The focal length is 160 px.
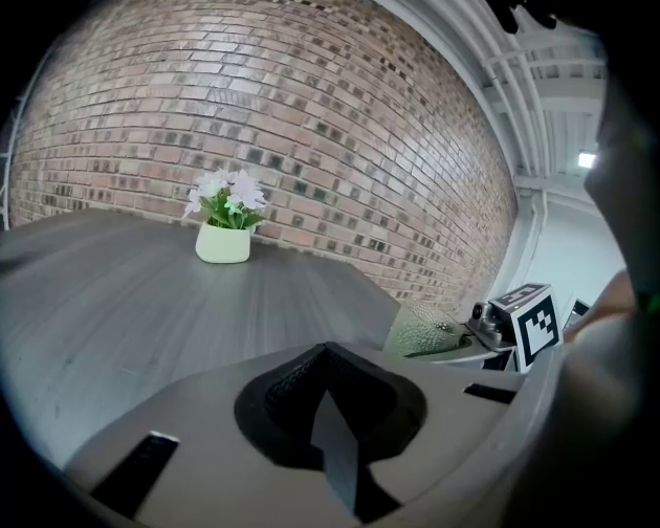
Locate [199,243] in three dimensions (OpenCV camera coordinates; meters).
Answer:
(-0.282, -0.043, 0.282)

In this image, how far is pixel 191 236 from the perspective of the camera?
0.38 meters

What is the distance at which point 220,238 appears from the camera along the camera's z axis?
29.0cm

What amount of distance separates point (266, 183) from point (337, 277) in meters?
0.41

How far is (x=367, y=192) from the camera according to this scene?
63.9 cm

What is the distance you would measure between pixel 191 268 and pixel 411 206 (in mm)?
911

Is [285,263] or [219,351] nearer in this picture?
[219,351]

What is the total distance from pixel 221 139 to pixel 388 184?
2.273ft

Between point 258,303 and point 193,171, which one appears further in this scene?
point 193,171

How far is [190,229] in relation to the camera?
0.42m

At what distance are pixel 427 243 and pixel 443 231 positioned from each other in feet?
0.58

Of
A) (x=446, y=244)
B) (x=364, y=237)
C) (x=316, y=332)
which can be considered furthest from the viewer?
(x=446, y=244)

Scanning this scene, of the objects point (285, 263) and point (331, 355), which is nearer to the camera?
point (331, 355)

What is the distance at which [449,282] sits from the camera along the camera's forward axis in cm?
119.7

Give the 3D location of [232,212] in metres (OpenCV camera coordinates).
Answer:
(-0.193, -0.102, 0.273)

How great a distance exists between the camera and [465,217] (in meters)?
0.98

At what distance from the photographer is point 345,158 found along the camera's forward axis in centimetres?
55.3

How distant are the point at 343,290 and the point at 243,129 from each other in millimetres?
620

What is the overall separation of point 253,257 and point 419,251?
2.968 feet

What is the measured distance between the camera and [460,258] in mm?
1137

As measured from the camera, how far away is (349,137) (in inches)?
20.63

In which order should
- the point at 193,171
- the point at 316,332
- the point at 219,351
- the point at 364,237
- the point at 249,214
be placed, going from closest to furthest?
the point at 219,351
the point at 316,332
the point at 249,214
the point at 193,171
the point at 364,237

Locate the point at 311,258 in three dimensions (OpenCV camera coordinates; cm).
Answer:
(-7.0, -2.2, 59.8)
